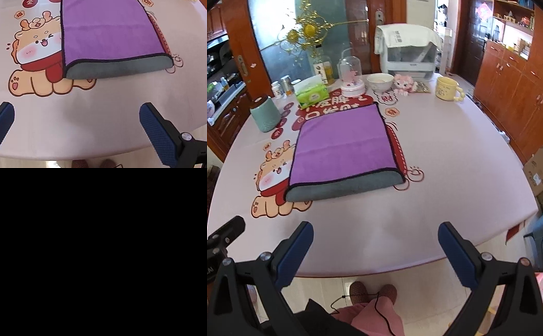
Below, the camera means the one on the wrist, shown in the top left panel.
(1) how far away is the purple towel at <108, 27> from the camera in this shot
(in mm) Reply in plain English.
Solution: The purple towel at <108, 27> lies at roughly 415 millimeters from the camera.
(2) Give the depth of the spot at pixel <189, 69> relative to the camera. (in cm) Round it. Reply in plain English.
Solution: The range from the camera to the spot at pixel <189, 69> is 42 centimeters.
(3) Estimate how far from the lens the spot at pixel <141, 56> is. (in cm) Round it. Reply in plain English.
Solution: From where the picture was taken, the spot at pixel <141, 56> is about 38 centimeters away.
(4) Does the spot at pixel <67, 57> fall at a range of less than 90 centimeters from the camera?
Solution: Yes
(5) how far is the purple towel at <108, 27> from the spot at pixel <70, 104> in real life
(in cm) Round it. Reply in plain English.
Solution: The distance of the spot at pixel <70, 104> from the purple towel at <108, 27> is about 25 centimeters.
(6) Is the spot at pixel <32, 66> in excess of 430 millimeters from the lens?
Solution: No
